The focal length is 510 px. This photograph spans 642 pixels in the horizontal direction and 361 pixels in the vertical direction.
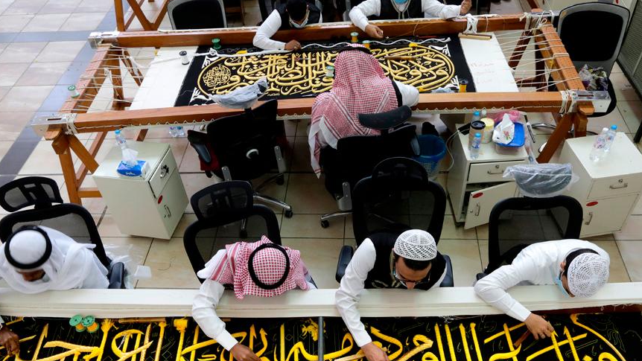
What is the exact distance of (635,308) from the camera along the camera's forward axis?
222cm

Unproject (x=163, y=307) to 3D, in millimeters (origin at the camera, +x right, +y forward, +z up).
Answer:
(-702, 2250, -564)

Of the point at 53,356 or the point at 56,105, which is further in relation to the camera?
the point at 56,105

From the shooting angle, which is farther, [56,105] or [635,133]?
[56,105]

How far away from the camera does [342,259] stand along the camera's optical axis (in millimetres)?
2804

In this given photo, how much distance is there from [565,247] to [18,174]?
444 centimetres

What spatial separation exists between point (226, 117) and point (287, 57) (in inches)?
46.1

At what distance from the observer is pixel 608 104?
3492mm

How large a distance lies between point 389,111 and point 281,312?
166 cm

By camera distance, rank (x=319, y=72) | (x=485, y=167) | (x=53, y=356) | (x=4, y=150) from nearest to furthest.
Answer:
(x=53, y=356)
(x=485, y=167)
(x=319, y=72)
(x=4, y=150)

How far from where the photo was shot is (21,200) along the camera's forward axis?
2.65 metres

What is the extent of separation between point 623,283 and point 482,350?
70cm

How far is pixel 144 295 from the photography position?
2294 millimetres

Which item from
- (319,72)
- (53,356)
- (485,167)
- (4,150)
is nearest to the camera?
(53,356)

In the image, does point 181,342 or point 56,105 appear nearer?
point 181,342

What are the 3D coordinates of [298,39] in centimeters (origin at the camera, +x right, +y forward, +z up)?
(-20, 450, 123)

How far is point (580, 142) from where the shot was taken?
11.3 feet

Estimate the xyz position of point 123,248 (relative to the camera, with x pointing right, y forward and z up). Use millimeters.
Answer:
(-1480, 3789, -508)

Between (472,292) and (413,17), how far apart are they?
3.14 m

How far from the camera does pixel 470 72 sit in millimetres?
4000

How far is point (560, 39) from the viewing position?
4208 mm

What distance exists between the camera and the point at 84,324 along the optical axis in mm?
2237

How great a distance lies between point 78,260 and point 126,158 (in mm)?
1178
